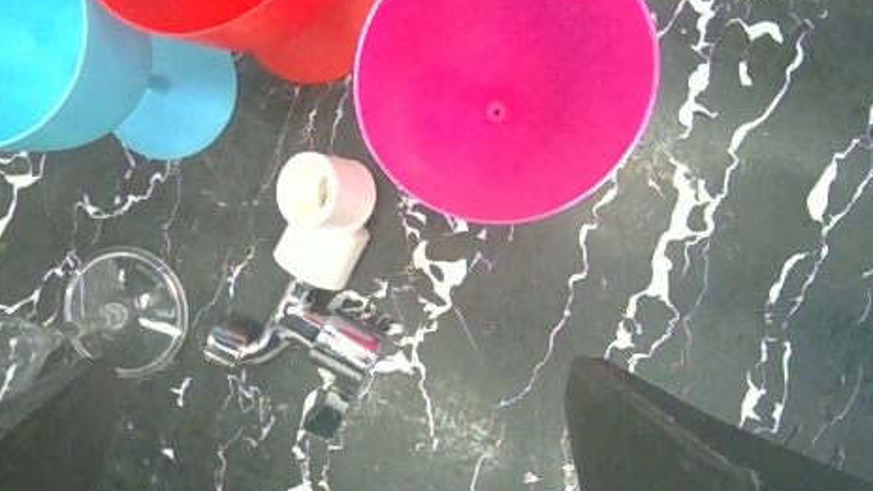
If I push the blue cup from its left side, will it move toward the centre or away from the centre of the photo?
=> toward the centre
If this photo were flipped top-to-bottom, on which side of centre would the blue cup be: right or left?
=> left
